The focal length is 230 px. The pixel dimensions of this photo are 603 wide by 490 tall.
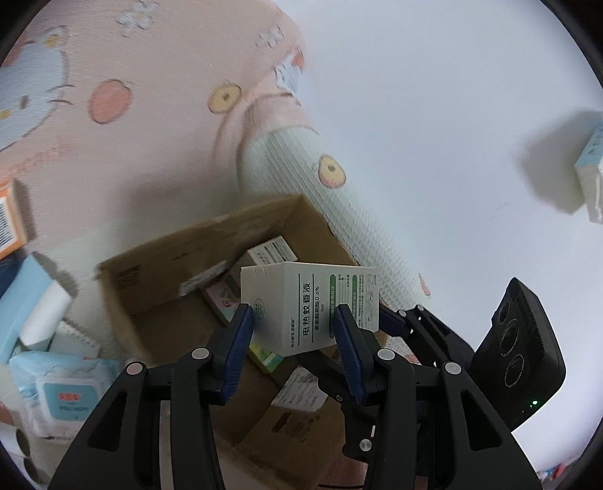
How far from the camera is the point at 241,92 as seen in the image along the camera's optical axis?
35.2 centimetres

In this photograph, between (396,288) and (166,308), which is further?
(396,288)

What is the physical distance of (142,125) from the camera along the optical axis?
0.827 ft

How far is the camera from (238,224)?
0.841 ft

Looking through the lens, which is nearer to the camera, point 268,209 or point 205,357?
point 205,357

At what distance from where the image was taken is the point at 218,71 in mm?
288

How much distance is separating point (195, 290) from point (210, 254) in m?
0.100

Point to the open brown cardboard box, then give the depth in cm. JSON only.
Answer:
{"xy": [150, 279], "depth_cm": 20.0}

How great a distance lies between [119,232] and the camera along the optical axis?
29.1cm

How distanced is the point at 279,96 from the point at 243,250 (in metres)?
0.282

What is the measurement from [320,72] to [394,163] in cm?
24.0

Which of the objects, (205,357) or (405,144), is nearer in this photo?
(205,357)

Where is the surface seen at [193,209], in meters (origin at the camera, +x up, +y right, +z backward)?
(0.080, -0.196, -0.404)

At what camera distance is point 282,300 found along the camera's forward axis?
11.0 centimetres

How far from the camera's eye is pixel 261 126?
1.136ft

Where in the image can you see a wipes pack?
(60, 392)

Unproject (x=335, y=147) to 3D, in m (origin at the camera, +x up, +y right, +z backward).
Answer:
(0.184, 0.069, -0.382)

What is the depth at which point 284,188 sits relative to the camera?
0.375 m

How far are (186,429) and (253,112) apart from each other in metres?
0.416
